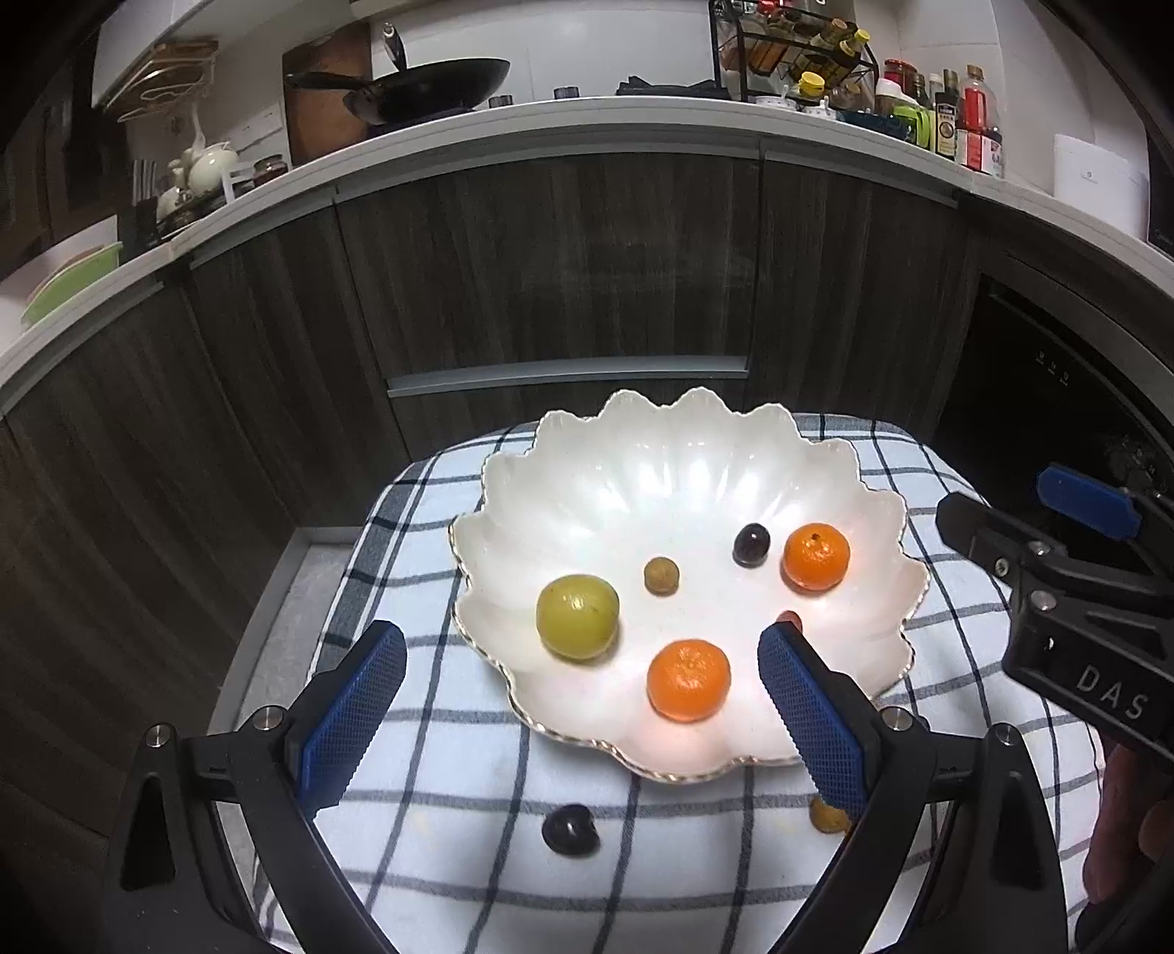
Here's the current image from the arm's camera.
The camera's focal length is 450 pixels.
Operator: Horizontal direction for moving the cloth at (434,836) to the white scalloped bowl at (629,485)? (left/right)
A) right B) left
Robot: A
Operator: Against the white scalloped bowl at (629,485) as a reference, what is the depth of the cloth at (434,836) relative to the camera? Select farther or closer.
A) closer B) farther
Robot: A
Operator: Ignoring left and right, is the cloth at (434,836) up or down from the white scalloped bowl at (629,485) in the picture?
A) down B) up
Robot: A
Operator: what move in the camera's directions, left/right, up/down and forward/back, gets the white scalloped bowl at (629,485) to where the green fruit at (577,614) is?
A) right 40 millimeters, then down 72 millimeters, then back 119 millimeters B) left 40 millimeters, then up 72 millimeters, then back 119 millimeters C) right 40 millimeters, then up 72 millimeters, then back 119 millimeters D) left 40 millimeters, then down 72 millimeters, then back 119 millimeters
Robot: D
